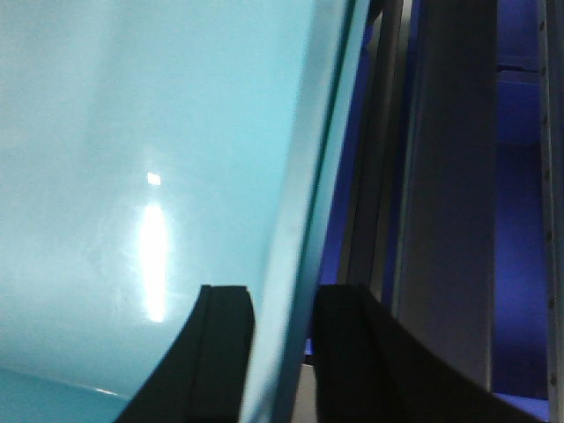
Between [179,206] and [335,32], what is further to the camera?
[179,206]

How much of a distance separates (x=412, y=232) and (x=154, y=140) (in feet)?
0.44

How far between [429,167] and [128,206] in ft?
0.49

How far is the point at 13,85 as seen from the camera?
226 millimetres

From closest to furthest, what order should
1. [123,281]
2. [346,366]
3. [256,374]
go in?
1. [346,366]
2. [256,374]
3. [123,281]

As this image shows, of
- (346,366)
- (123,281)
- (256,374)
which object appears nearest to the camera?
(346,366)

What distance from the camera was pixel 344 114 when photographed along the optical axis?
0.13 metres

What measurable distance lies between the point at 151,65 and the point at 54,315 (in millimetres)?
130

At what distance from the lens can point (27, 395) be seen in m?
0.20

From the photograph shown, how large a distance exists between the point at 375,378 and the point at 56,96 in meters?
0.21

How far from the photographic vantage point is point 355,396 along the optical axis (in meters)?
0.07

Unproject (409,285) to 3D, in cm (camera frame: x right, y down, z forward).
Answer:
(6.0, 4.1, 20.7)

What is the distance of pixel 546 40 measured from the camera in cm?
31.9

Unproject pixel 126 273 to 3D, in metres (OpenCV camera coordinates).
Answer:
(-0.073, 0.036, 0.206)

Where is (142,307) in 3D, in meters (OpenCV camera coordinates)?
(-0.065, 0.051, 0.204)

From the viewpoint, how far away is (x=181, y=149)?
0.698 ft

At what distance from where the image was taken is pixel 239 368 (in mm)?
78

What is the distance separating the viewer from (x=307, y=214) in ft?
0.41

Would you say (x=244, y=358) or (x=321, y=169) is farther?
(x=321, y=169)

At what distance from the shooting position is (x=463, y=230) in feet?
0.70

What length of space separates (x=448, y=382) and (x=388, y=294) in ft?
0.48

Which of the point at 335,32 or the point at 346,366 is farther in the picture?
the point at 335,32

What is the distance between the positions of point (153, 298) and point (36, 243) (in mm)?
65
